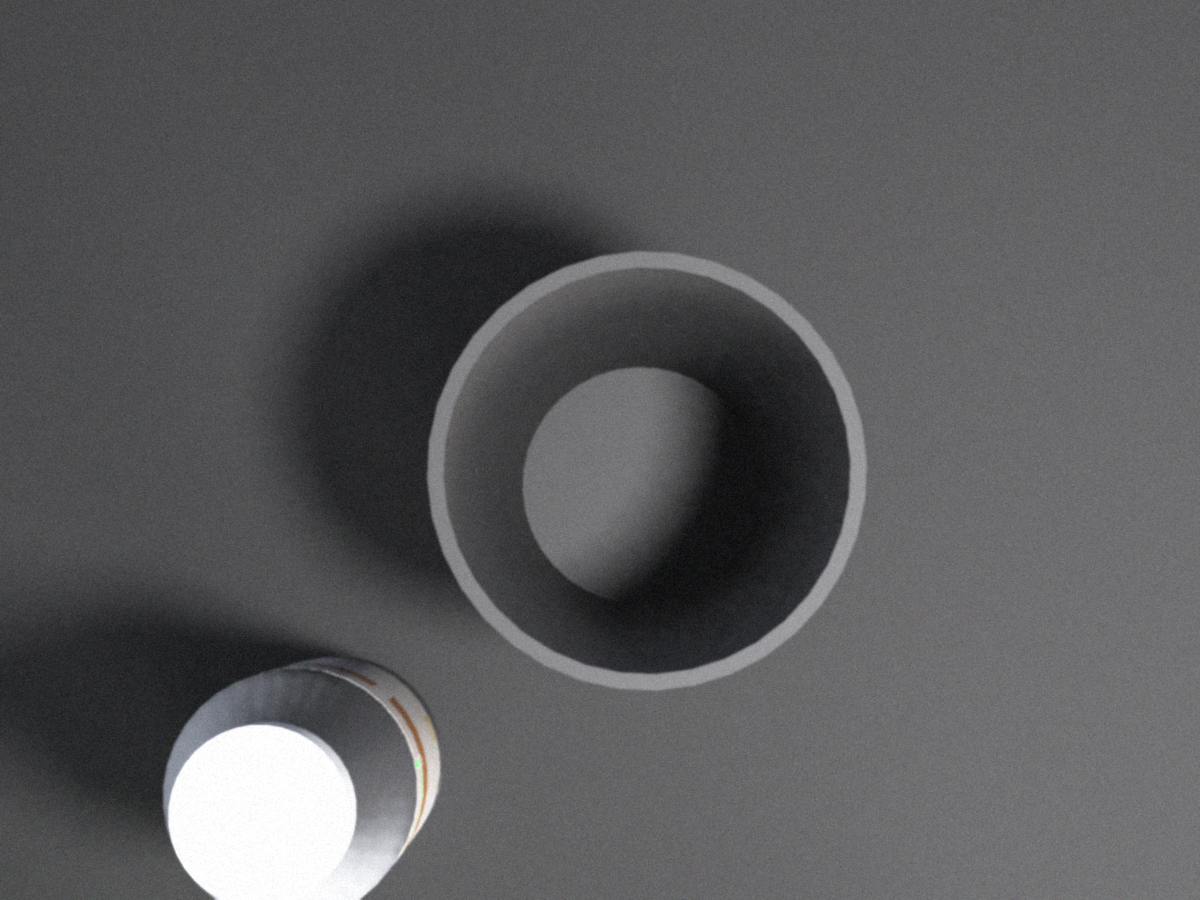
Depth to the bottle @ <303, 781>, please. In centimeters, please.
47.2 cm

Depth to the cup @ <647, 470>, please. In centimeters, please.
61.2 cm

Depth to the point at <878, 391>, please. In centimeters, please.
61.7 cm

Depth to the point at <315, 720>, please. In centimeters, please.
49.7 cm

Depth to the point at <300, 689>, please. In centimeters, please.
50.8 cm

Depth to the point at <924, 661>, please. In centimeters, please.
61.4 cm

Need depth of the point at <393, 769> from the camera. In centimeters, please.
50.8 cm

